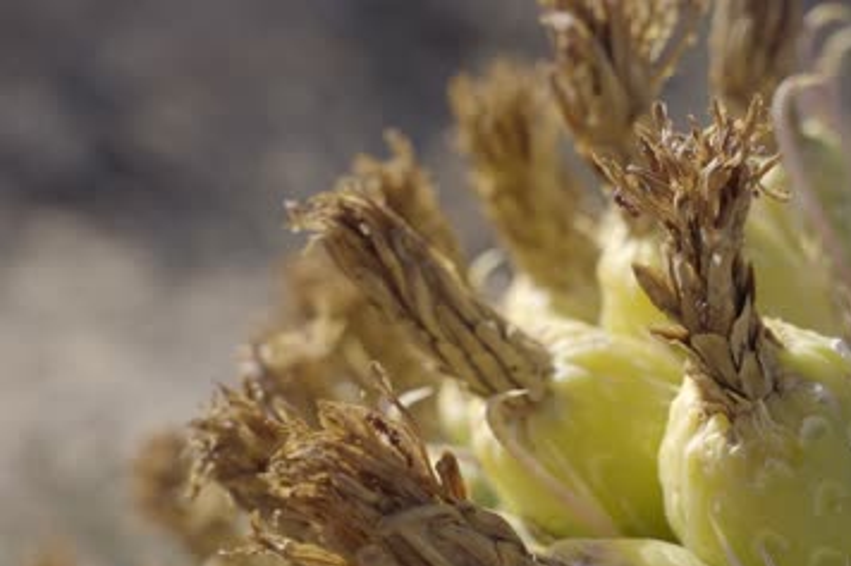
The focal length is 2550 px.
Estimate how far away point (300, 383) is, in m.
0.39
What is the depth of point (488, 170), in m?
0.41
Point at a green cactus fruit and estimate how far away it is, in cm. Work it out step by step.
Location: (761, 247)
Edge pixels: (598, 275), (828, 273)
Size in the image = √((828 − 598)² + (275 − 273)²) = 230 px
Physical size ≈ 3.2 cm
Distance = focal length × physical size ÷ size in the image = 2550 × 3.2 ÷ 230 = 35.5 cm
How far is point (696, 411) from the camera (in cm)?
30.9
